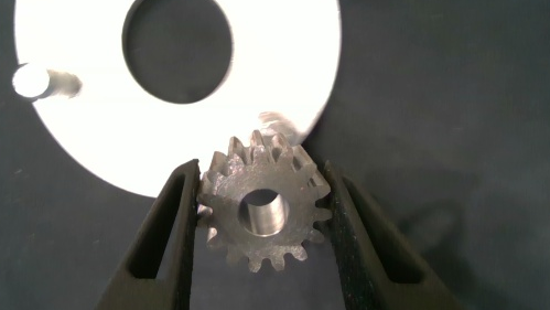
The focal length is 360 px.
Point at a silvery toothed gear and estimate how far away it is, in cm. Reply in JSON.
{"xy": [263, 183], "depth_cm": 10.5}
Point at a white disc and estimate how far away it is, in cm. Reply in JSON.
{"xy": [131, 135], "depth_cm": 16.4}
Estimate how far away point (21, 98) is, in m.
0.165
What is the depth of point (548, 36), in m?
0.162
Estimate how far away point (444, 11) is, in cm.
15.9
